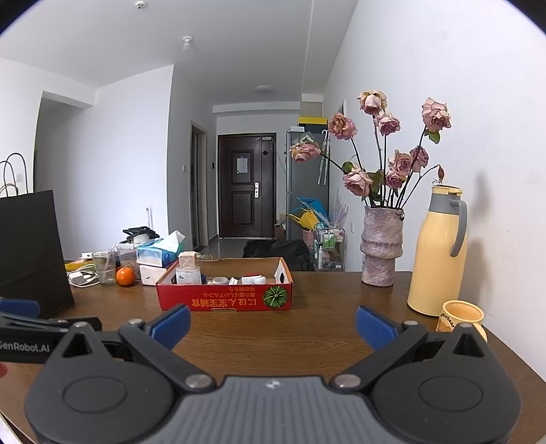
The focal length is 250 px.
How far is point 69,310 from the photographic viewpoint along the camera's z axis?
505 millimetres

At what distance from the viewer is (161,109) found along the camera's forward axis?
2.575 metres

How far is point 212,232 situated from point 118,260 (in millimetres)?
4097

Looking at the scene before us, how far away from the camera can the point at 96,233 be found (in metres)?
2.932

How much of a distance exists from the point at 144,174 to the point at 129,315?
109.26 inches

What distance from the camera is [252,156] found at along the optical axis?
189.21 inches

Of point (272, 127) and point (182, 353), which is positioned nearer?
point (182, 353)

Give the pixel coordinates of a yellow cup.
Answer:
(459,316)

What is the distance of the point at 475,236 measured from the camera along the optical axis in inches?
22.30

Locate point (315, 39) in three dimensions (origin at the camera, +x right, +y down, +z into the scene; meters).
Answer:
(0.425, -2.145, 1.959)

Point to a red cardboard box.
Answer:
(225,301)

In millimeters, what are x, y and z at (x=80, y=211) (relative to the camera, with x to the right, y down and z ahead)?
(-2826, -510, 2874)

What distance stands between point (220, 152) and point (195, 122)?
50.47 inches

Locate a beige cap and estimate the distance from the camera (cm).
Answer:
[187,260], 62.5 cm

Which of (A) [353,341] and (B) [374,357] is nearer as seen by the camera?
(B) [374,357]

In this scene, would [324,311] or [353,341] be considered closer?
[353,341]

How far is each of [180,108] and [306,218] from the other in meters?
2.267

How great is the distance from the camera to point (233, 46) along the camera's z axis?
7.180ft

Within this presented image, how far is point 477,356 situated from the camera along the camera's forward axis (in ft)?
0.194

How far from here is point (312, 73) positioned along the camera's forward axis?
278.3cm
